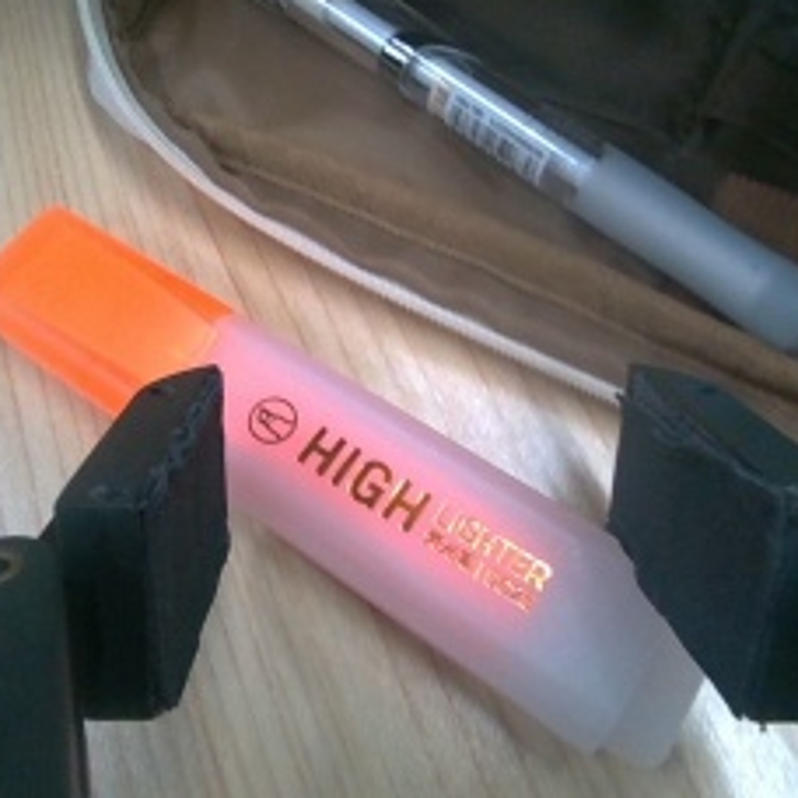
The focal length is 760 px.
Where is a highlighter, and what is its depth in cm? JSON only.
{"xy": [477, 561], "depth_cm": 10.1}
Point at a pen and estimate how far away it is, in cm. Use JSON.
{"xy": [747, 281], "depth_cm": 11.8}
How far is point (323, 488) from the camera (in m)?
0.11
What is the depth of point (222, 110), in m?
0.15
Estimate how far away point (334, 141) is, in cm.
14.7
